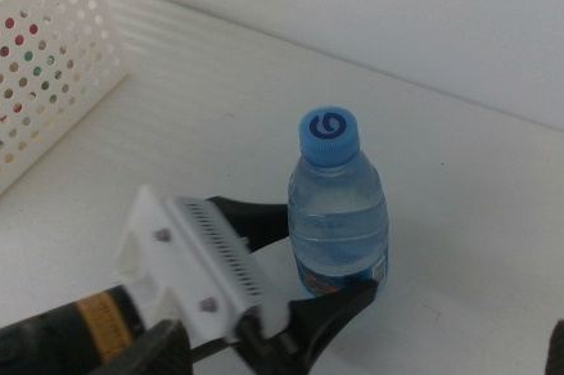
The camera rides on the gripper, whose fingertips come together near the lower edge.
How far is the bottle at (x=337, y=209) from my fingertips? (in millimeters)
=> 205 millimeters
